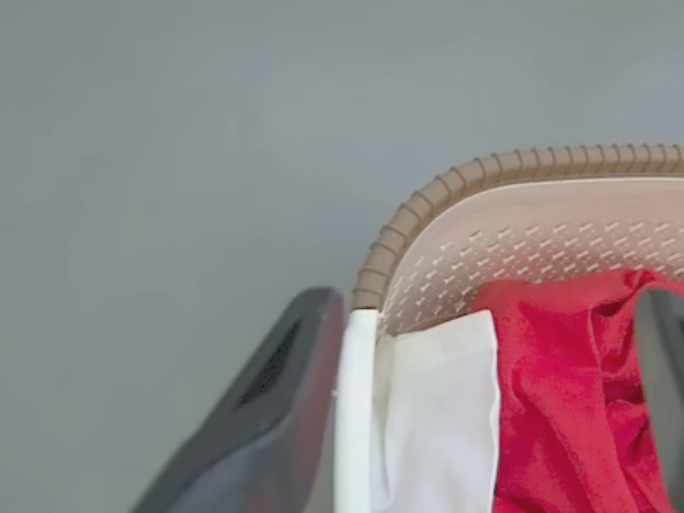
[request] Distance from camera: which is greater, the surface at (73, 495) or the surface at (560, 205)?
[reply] surface at (73, 495)
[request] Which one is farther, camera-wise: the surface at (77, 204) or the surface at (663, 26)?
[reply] surface at (663, 26)
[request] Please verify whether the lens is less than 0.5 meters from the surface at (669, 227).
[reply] Yes.
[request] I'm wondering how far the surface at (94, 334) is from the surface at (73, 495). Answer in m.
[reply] 0.073
